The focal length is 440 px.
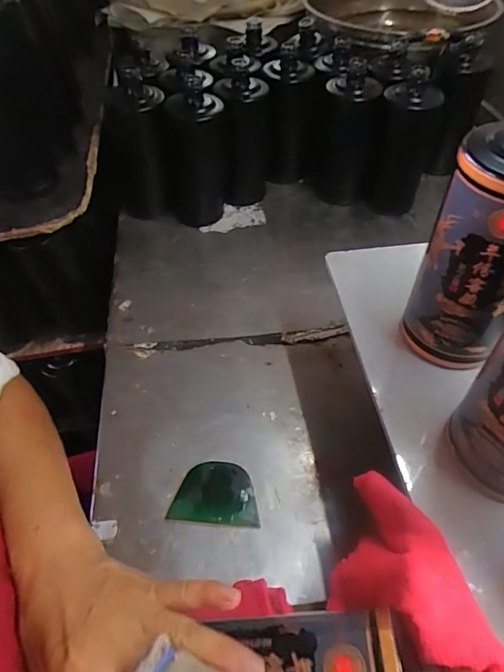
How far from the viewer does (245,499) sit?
0.409 m

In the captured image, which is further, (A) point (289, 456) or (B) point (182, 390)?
(B) point (182, 390)

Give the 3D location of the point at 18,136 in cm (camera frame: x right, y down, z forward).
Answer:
(-27.5, -23.4, 52.3)

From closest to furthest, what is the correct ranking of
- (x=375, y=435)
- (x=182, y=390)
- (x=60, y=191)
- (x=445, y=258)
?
1. (x=445, y=258)
2. (x=375, y=435)
3. (x=182, y=390)
4. (x=60, y=191)

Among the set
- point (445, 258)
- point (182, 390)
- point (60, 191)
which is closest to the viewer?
point (445, 258)

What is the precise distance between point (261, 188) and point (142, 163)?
188mm

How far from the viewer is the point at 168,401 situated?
0.486m

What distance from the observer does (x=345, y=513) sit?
0.400 meters

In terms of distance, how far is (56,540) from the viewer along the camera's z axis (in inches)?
11.37

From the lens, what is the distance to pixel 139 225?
68.7 cm

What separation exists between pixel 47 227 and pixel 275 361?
304mm

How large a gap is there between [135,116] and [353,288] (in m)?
0.409

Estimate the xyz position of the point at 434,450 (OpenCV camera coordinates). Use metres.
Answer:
(0.136, 0.085, 0.331)

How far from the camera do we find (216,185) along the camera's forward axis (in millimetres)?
709

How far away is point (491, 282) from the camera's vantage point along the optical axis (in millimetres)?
298

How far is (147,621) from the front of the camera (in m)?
0.240

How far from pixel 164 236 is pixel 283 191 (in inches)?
8.74

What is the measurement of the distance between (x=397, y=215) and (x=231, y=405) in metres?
0.427

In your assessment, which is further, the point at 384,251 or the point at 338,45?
the point at 338,45

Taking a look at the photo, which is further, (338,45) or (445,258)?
(338,45)

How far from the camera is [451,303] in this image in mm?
323

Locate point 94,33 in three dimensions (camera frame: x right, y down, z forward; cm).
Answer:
(-31.1, -59.7, 87.9)

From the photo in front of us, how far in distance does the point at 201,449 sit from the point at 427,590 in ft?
0.837
